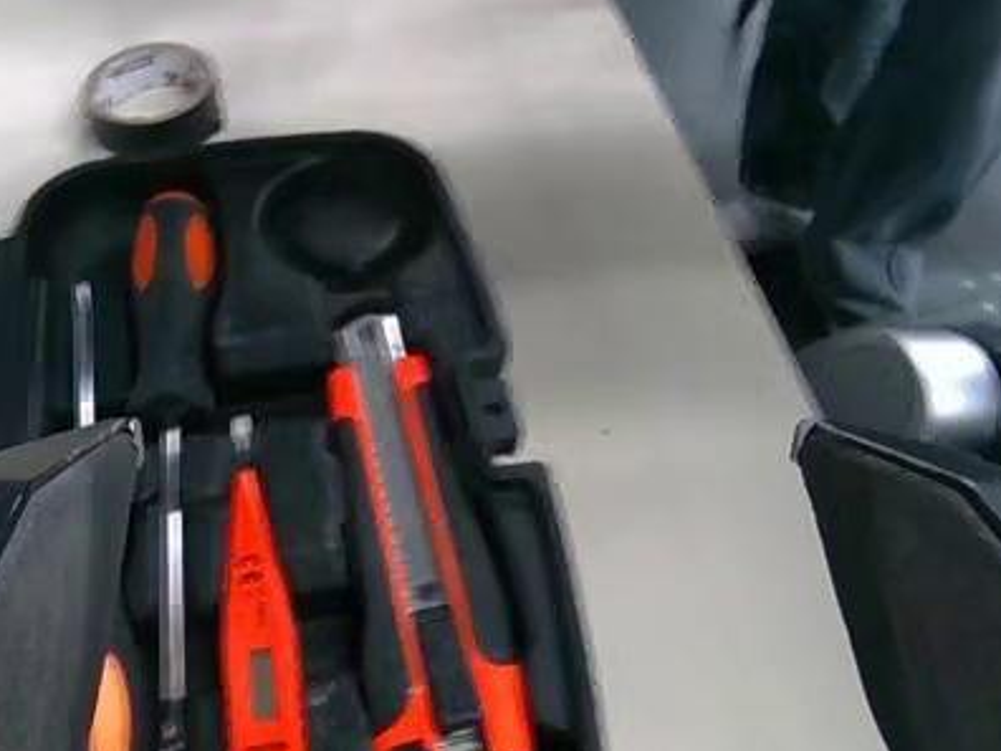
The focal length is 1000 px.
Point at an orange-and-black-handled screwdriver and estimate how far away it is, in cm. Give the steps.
Pixel: (259, 643)
Edges: (220, 660), (301, 654)
Size in pixels = √((301 − 220)² + (660 − 654)²) = 81 px
Actual size ≈ 1.9 cm
Distance from the camera = focal length × actual size / size in pixels = 1000 × 1.9 / 81 = 23.5 cm
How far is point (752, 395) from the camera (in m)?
0.303
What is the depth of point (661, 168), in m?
0.361
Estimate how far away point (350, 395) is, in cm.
27.9
